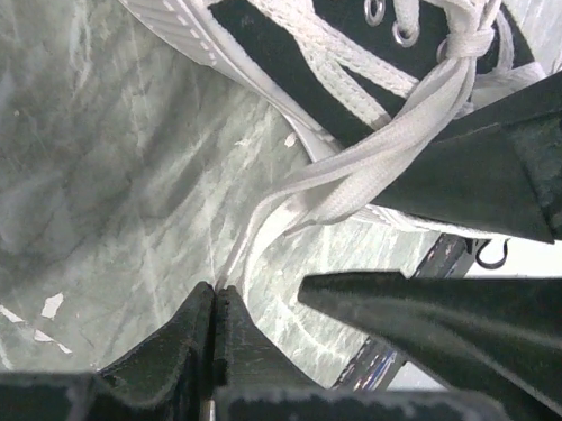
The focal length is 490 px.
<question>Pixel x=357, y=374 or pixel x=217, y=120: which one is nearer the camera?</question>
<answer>pixel x=217, y=120</answer>
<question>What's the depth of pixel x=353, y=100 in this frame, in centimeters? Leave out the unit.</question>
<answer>12.9</answer>
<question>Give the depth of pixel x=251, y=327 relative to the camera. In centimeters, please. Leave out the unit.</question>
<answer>10.4</answer>
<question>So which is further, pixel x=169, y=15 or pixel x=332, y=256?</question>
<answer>pixel x=332, y=256</answer>
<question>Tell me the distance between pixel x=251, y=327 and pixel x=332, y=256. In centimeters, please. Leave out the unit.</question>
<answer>17.5</answer>
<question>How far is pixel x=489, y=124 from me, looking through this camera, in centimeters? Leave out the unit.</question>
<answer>13.4</answer>
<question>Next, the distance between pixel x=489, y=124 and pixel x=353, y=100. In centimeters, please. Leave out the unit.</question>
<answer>3.7</answer>
